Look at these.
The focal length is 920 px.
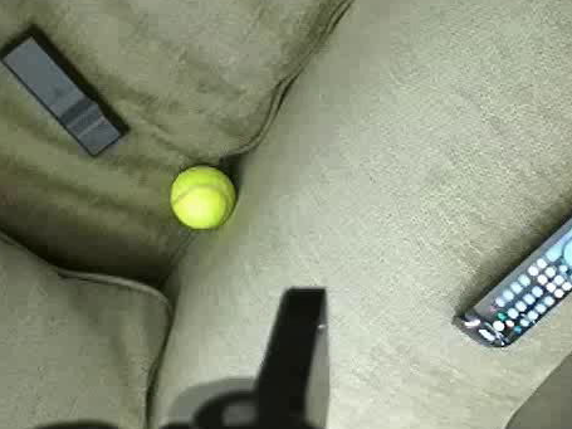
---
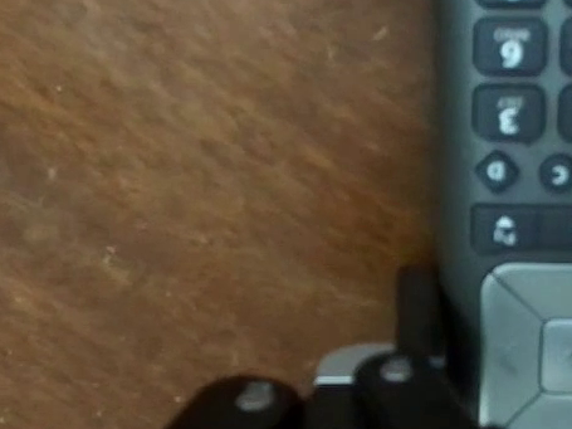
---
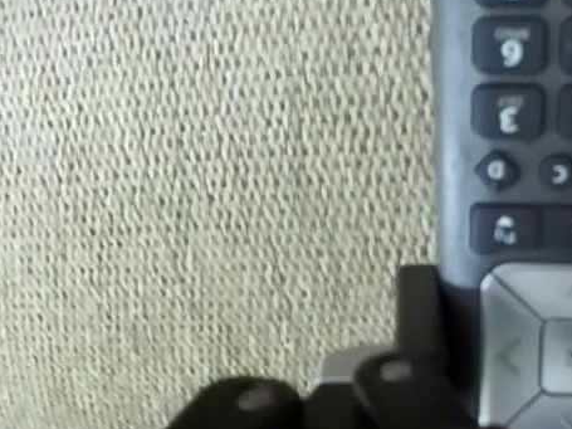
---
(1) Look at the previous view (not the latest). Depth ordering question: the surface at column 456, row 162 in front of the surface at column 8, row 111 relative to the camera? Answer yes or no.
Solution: yes
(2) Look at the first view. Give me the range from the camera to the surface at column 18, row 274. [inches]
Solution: 34.9
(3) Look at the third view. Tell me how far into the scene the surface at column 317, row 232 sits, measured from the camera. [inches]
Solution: 8.8
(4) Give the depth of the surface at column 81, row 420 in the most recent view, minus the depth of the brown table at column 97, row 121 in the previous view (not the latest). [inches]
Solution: 4.8
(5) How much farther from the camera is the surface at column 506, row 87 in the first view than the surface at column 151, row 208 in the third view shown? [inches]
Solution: 16.9
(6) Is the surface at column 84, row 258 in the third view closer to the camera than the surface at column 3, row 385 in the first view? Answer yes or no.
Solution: yes
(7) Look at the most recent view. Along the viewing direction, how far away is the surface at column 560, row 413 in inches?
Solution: 5.8
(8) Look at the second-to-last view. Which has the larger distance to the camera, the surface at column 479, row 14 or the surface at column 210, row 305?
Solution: surface at column 210, row 305
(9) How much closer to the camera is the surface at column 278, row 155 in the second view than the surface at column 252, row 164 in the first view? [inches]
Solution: 29.7
